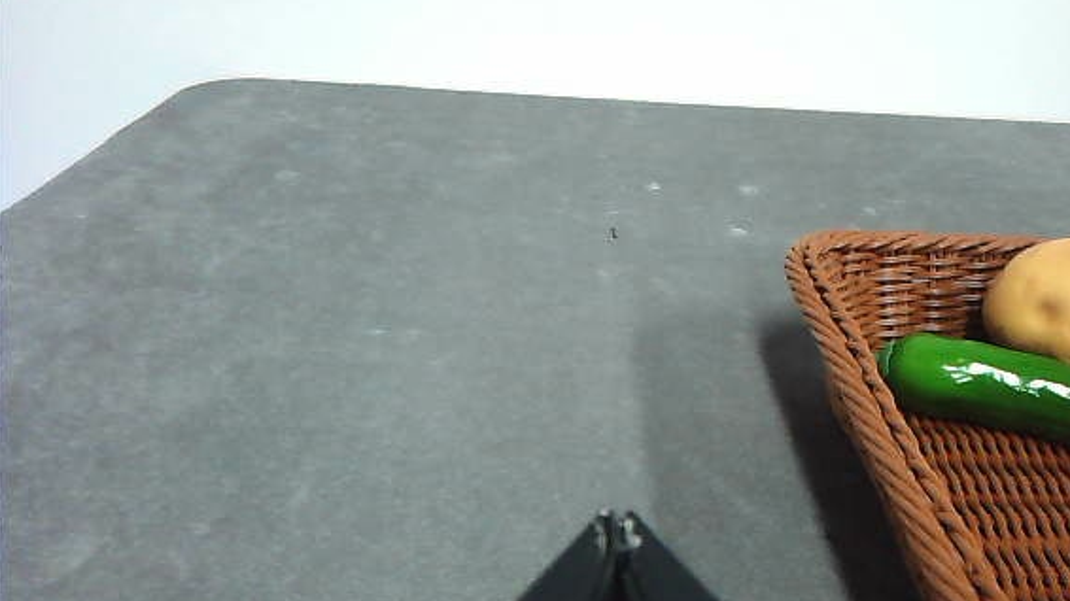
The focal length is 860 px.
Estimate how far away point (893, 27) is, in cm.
71.2
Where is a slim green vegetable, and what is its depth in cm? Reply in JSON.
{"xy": [940, 377], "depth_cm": 33.4}
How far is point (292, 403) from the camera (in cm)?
34.7
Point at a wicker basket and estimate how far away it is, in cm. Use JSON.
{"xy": [1059, 564], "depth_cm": 28.2}
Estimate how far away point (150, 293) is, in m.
0.41
